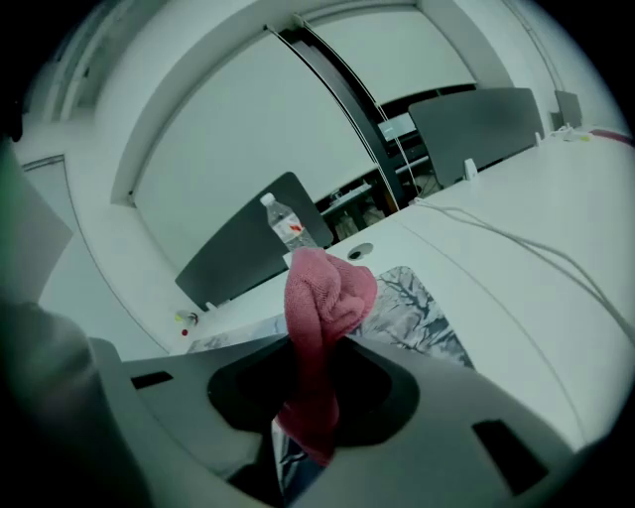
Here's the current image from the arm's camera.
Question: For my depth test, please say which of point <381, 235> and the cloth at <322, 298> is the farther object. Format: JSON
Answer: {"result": "point <381, 235>"}

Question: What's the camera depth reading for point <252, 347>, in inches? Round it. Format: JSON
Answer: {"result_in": 3}

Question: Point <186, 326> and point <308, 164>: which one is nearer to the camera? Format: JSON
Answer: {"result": "point <308, 164>"}

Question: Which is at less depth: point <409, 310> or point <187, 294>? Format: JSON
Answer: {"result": "point <409, 310>"}

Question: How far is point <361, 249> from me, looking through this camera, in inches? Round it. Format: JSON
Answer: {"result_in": 14}

